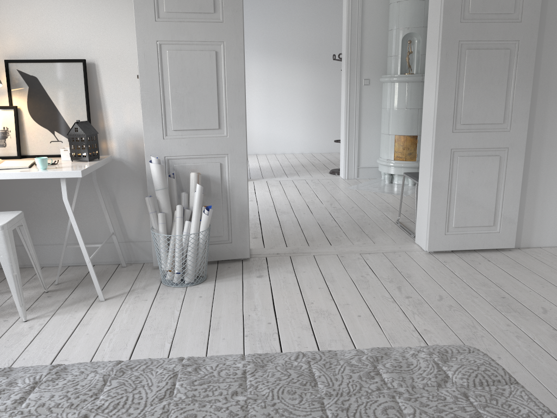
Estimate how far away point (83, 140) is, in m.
2.896
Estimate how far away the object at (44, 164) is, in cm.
265.4
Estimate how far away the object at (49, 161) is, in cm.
280.3
